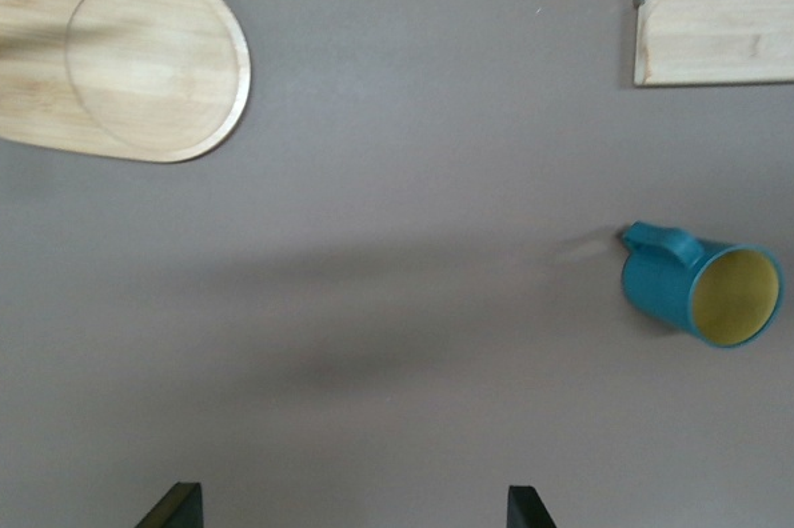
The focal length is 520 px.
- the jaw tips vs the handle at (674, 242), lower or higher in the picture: lower
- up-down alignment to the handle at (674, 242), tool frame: up: 8.6 cm
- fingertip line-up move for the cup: right: 29.0 cm, up: 4.5 cm
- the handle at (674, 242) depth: 38.8 cm
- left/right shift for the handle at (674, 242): right: 22.5 cm
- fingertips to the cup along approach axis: 28.3 cm
